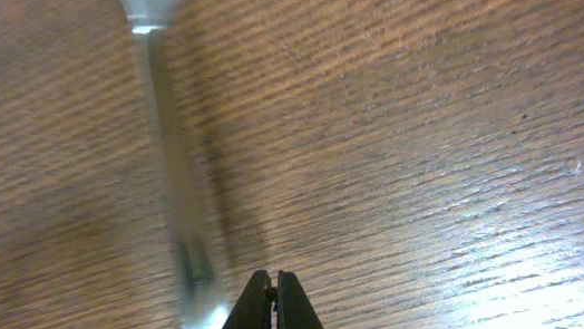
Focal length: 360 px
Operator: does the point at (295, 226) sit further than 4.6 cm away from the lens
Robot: Yes.
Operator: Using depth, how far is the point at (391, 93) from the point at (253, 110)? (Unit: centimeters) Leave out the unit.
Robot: 3.7
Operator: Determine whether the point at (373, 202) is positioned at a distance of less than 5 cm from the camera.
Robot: No.
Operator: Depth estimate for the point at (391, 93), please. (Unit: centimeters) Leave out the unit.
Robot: 9.5
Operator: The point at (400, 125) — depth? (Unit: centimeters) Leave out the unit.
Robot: 9.7
